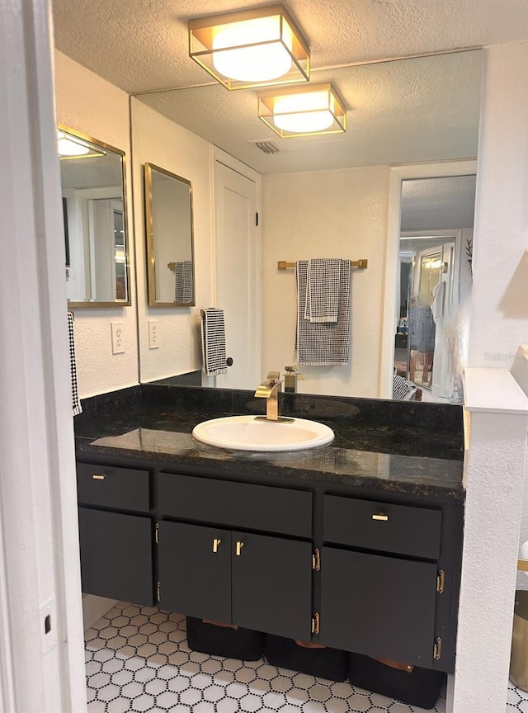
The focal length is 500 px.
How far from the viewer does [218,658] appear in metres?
1.89

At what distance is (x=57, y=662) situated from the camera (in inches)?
23.0

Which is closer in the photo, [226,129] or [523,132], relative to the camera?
[523,132]

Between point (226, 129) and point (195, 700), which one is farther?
point (226, 129)

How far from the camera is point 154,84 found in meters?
2.03

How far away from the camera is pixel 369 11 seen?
147 centimetres

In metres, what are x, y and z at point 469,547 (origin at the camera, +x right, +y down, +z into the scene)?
(0.56, 0.52, 1.37)

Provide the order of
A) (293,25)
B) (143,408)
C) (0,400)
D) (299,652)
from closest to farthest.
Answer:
(0,400), (293,25), (299,652), (143,408)

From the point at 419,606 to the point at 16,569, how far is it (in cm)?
127

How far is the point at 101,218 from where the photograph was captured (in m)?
2.02

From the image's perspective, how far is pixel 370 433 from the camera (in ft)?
6.17

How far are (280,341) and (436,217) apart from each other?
2.51 ft

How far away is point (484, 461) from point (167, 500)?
3.28 ft

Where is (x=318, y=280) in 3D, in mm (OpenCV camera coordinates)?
(221, -304, 2023)

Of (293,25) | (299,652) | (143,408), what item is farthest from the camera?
(143,408)

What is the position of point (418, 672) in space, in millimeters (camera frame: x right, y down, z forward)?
(506, 1035, 1643)

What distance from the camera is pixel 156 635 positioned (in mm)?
2029

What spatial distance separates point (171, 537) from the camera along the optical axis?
5.60 feet

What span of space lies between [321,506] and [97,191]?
1472mm

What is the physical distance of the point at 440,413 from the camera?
1.90 m

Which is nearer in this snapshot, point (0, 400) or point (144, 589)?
point (0, 400)

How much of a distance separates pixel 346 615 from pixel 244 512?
44cm

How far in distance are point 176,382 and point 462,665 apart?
1499 millimetres
